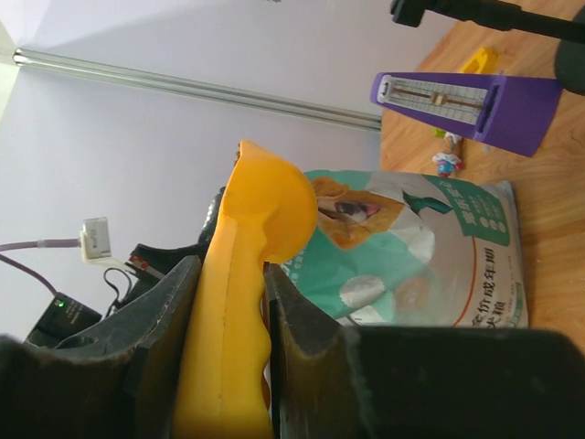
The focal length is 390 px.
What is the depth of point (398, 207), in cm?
39.3
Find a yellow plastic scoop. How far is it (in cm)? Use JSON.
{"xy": [267, 219], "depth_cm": 17.3}
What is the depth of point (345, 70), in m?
0.888
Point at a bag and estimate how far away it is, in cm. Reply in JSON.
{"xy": [409, 260], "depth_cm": 37.8}
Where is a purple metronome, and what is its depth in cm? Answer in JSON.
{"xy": [495, 109], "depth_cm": 46.2}
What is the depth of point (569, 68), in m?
0.426
